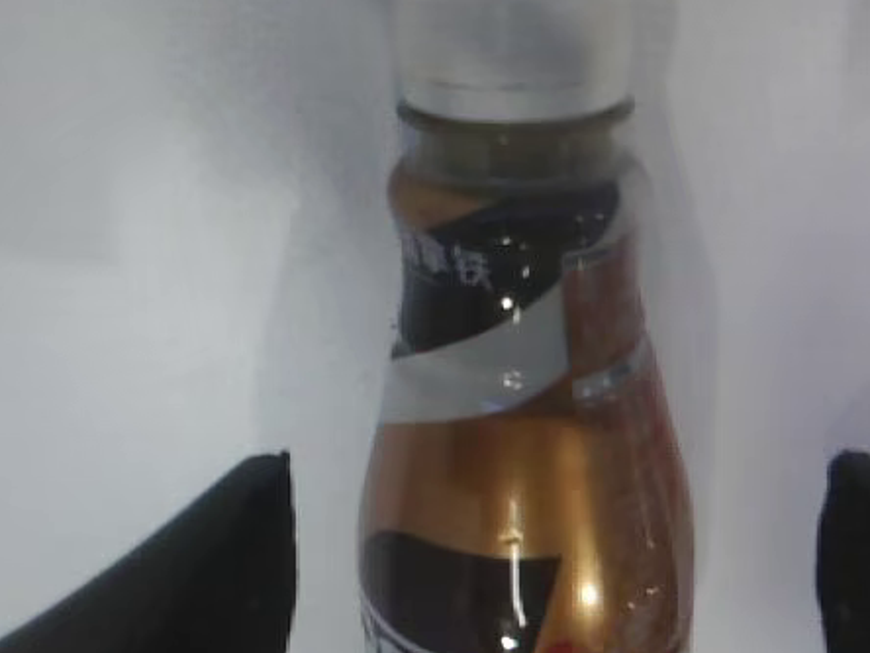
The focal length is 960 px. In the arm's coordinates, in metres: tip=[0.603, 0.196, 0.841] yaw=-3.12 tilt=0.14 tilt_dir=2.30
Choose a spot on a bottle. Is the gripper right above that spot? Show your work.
Bottle: pixel (526, 526)
Spot straight below the gripper: (549, 453)
Gap right in the image ≈ -0.003 m
Gap up in the image ≈ -0.010 m
Image right, in the arm's axes = (cos(yaw), sin(yaw)) = (cos(-3.12), sin(-3.12)) = (-1.000, -0.022)
Image up, in the arm's axes = (-sin(yaw), cos(yaw)) = (0.022, -1.000)
Move = gap right × image right + gap up × image up = -0.003 × (-1.000, -0.022) + (-0.010) × (0.022, -1.000) = (0.003, 0.010) m
New position = tip + move = (0.603, 0.196) + (0.003, 0.010) = (0.606, 0.206) m
Distance to move = √(0.003² + 0.010²) = 0.010 m
Lined up (within 0.02 m)? 0.010 < 0.02, so yes
